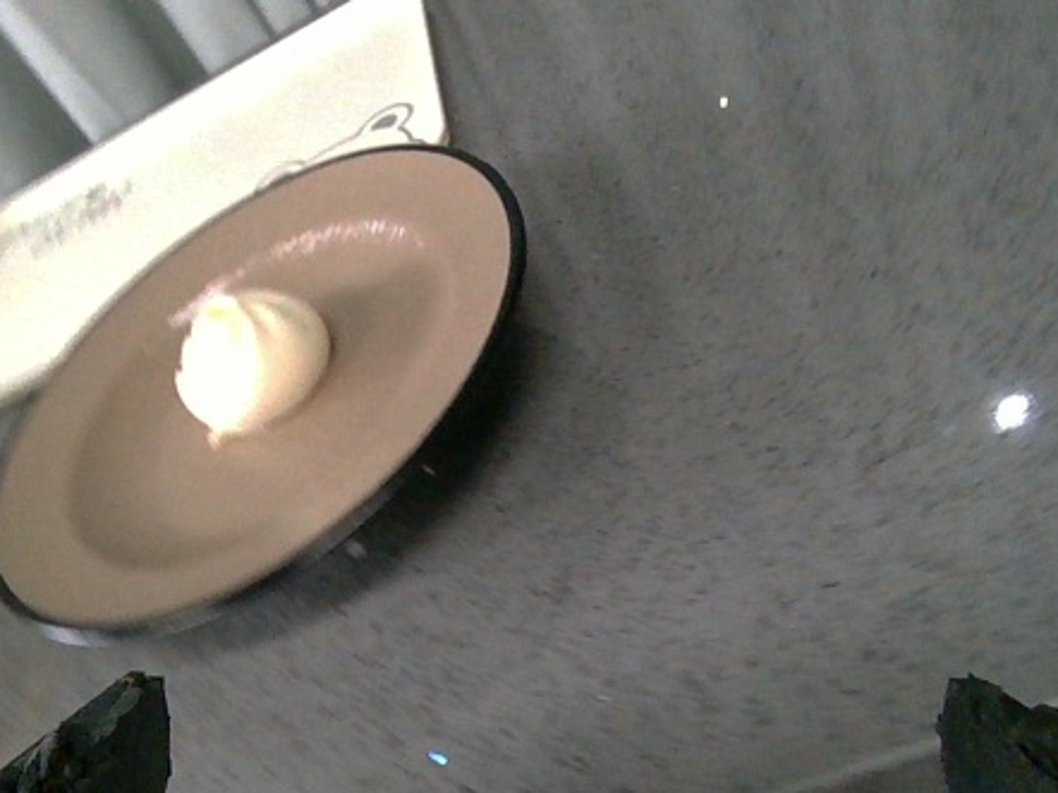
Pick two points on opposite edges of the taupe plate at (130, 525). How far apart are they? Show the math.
Physical size ≈ 21.4 cm
Edges: (32, 617), (482, 166)
Size in the image = √((482 − 32)² + (617 − 166)²) = 637 px
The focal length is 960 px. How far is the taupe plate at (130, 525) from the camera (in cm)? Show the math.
Depth = focal length × physical size ÷ size in the image = 960 × 21.4 ÷ 637 = 32.3 cm
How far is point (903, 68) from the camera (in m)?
0.343
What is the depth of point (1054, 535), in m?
0.214
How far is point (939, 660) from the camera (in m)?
0.209
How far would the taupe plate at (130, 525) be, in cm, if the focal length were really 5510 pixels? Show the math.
Depth = focal length × physical size ÷ size in the image = 5510 × 21.4 ÷ 637 = 185.1 cm
